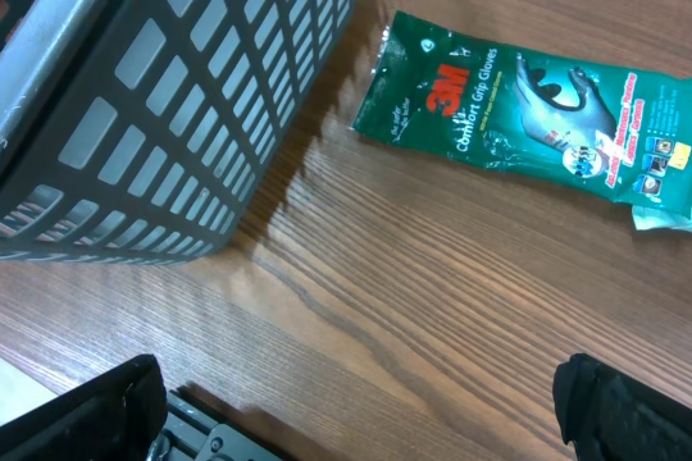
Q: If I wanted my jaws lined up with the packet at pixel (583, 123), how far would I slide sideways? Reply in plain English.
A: I need to move sideways to line up with the packet at pixel (583, 123), and the move is 196 millimetres right.
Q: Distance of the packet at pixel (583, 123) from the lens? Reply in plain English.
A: The packet at pixel (583, 123) appears at a camera distance of 372 millimetres.
